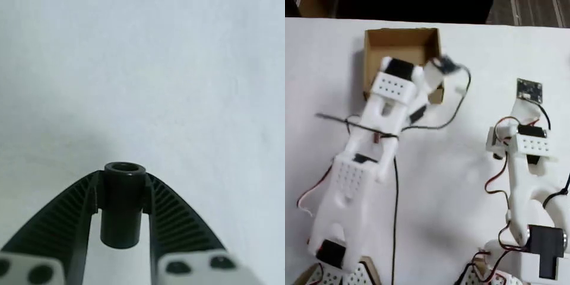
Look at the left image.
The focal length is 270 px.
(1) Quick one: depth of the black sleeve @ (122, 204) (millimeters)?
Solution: 122 millimeters
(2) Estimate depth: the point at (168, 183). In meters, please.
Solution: 0.158 meters
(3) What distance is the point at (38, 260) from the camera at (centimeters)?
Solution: 7.3 centimeters
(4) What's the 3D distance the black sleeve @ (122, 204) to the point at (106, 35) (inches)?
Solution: 3.7 inches
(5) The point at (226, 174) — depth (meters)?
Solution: 0.157 meters
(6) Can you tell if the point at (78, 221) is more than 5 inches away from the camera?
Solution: no
